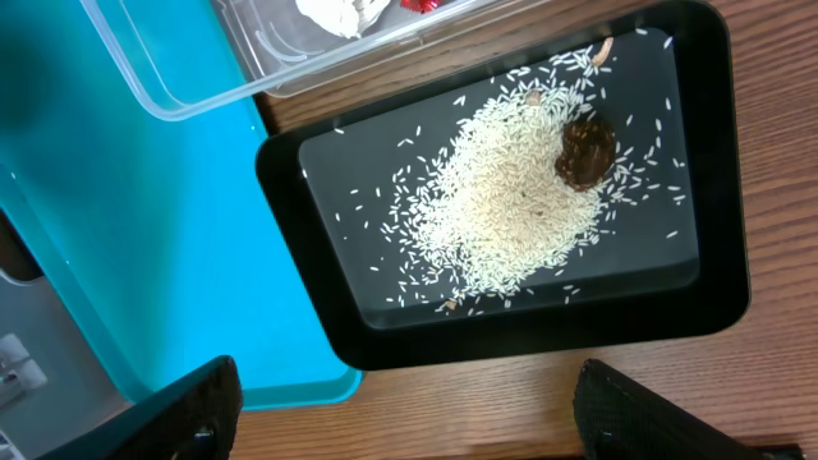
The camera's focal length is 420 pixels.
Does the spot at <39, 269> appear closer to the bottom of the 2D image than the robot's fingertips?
No.
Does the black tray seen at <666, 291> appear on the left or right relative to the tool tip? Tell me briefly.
Looks like right.
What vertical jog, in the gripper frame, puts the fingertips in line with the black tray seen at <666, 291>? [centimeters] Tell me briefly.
Move the gripper 8.4 centimetres down.
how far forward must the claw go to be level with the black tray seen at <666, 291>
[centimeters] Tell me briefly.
16.5 centimetres or so.
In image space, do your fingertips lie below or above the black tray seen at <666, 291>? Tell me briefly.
The fingertips appear below the black tray seen at <666, 291> in the photo.
